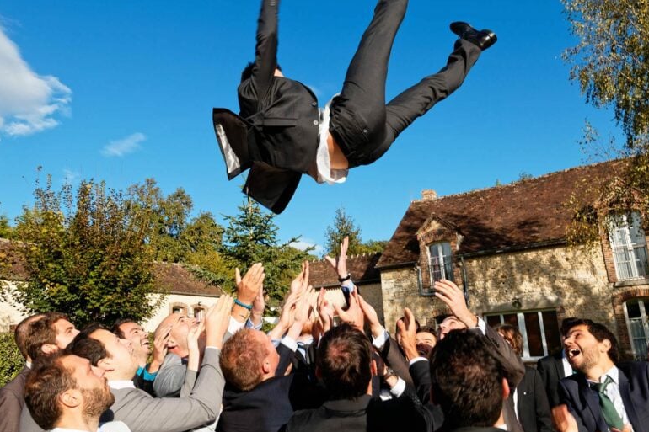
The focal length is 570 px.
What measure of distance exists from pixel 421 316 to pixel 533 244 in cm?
511

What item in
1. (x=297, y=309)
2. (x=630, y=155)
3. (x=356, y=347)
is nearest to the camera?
(x=356, y=347)

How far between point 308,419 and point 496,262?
20.0 meters

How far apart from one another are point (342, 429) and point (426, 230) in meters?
21.2

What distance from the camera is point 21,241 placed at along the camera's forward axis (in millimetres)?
19264

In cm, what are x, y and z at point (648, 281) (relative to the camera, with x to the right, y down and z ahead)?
(1030, 209, 1881)

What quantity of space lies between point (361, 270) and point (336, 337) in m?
25.0

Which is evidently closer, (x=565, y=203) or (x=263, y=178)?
(x=263, y=178)

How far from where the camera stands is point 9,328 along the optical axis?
848 inches

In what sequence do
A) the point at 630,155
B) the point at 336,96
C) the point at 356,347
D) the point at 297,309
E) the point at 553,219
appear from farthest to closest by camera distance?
the point at 553,219 > the point at 630,155 > the point at 297,309 > the point at 336,96 > the point at 356,347

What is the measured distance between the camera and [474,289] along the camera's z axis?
2201cm

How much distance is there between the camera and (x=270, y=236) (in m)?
23.6

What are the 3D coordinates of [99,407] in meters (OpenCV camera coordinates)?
(-0.97, 0.82, 2.43)

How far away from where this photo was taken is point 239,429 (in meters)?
3.31

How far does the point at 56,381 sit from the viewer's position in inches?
93.3

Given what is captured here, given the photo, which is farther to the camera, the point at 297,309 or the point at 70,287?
the point at 70,287

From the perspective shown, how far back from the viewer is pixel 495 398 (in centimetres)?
225

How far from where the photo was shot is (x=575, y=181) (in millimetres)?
23073

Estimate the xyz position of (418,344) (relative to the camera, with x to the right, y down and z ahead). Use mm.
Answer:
(854, 1177, 5298)

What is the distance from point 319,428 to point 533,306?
19.4m

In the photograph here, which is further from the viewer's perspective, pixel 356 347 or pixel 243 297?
pixel 243 297

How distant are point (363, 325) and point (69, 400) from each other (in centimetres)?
246

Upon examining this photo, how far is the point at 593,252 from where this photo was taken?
60.0 ft
